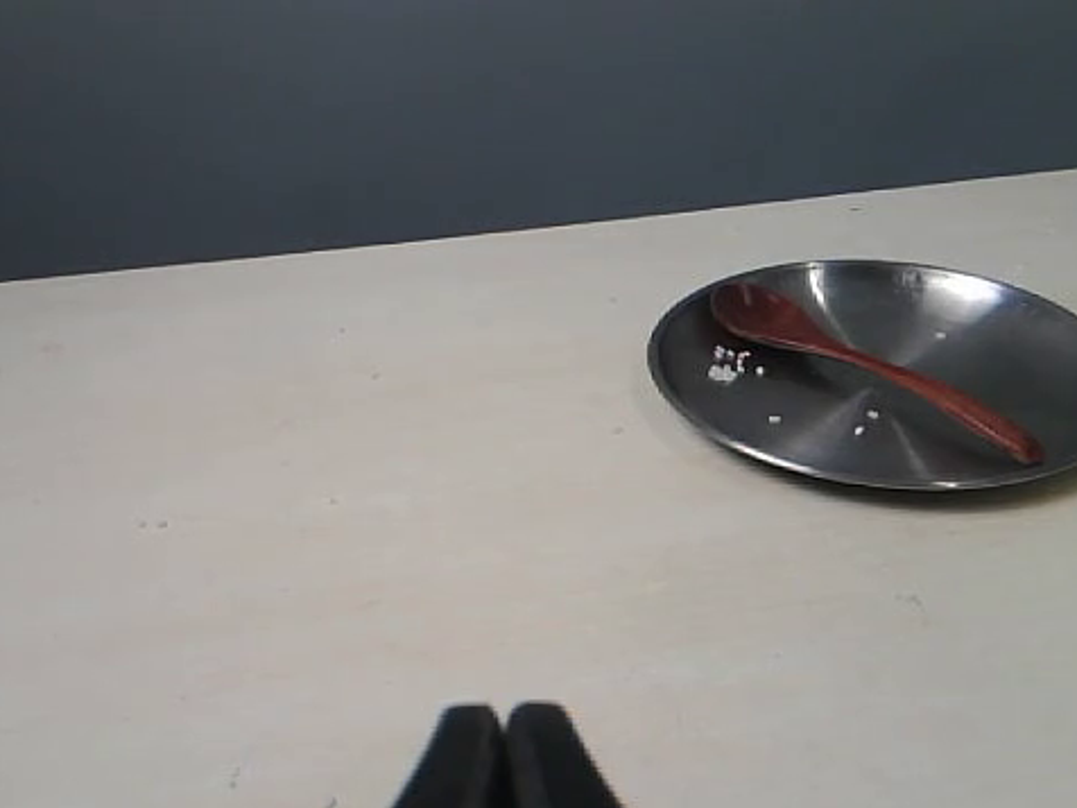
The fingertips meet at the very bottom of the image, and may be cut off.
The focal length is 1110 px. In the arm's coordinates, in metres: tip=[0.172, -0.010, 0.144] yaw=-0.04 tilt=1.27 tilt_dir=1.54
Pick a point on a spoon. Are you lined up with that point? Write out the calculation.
Spoon: at (756, 315)
Spot straight below the gripper: below the image
Offset right in the image ≈ 0.120 m
Offset up in the image ≈ 0.392 m
Image right, in the arm's axes = (cos(yaw), sin(yaw)) = (cos(-0.04), sin(-0.04)) = (0.999, -0.040)
Image up, in the arm's axes = (-sin(yaw), cos(yaw)) = (0.040, 0.999)
Move = offset right · image right + offset up · image up = 0.120 · (0.999, -0.040) + 0.392 · (0.040, 0.999) = (0.136, 0.387) m
Target = tip + move = (0.172, -0.010) + (0.136, 0.387) = (0.308, 0.377) m
Length of the move = √(0.136² + 0.387²) = 0.410 m
Lined up (within 0.02 m)? 0.410 ≥ 0.02, so no
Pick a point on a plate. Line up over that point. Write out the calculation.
Plate: at (802, 413)
Spot straight below the gripper: below the image
Offset right in the image ≈ 0.127 m
Offset up in the image ≈ 0.321 m
Image right, in the arm's axes = (cos(yaw), sin(yaw)) = (cos(-0.04), sin(-0.04)) = (0.999, -0.040)
Image up, in the arm's axes = (-sin(yaw), cos(yaw)) = (0.040, 0.999)
Move = offset right · image right + offset up · image up = 0.127 · (0.999, -0.040) + 0.321 · (0.040, 0.999) = (0.140, 0.316) m
Target = tip + move = (0.172, -0.010) + (0.140, 0.316) = (0.312, 0.306) m
Length of the move = √(0.140² + 0.316²) = 0.346 m
Lined up to begin with (within 0.02 m)? 0.346 ≥ 0.02, so no
